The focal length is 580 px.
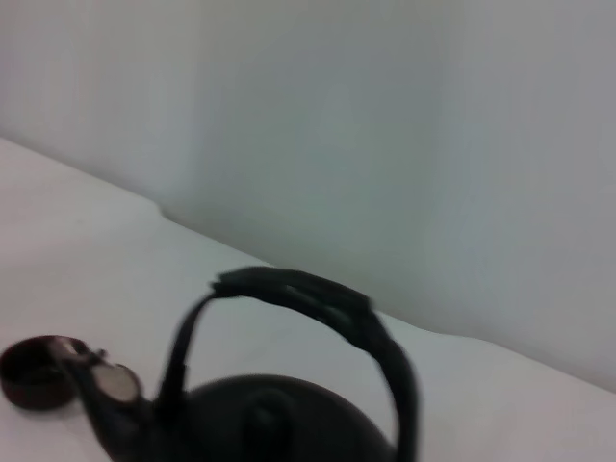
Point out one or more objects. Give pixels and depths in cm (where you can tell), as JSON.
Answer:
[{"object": "teapot", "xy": [274, 419]}, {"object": "teacup", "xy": [34, 370], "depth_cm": 36.5}, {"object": "handle", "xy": [299, 290], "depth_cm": 20.7}, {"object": "pale wall", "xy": [385, 144], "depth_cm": 47.8}]

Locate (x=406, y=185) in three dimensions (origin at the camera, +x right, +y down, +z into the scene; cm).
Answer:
(7.5, -3.9, 47.6)

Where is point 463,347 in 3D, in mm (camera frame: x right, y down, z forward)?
(111, 86, 437)

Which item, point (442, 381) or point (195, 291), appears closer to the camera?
point (442, 381)

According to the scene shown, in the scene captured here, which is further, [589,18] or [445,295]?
[445,295]

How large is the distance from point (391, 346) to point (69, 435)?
0.720 feet

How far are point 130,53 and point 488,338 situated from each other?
1.518 ft

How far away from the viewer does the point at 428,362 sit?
417mm

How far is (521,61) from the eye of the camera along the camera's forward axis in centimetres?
39.6

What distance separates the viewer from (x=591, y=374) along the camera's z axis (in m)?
0.431

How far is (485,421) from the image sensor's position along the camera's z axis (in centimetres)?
36.6

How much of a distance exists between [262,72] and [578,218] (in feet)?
0.966

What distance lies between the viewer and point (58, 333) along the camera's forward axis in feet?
1.388

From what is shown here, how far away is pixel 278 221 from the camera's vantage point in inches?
22.44

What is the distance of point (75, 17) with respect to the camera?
66.4cm

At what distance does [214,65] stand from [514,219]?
0.315m

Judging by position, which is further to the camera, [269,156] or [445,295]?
[269,156]

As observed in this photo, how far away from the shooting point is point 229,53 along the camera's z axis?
547 millimetres
